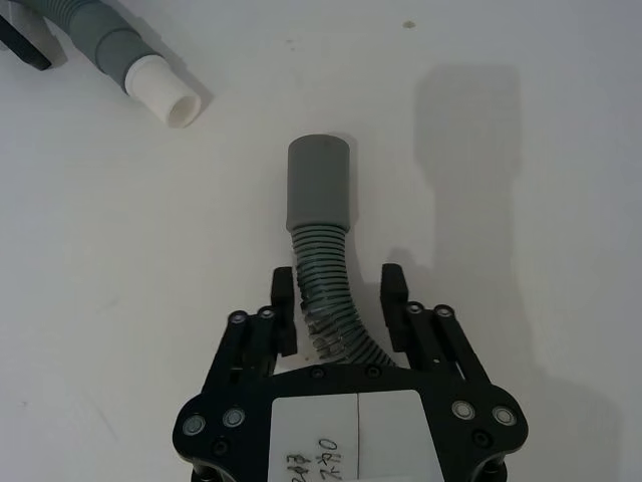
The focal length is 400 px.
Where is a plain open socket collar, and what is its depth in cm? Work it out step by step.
Position in the image: (318, 185)
Edges: (317, 135), (317, 224)
Span in pixels = 224 - 135 = 89 px
True span ≈ 4.2 cm
Distance = focal length · true span / span in pixels = 400 · 4.2 / 89 = 18.9 cm
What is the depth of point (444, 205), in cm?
18.6
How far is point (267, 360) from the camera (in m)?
0.141
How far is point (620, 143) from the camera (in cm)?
17.9
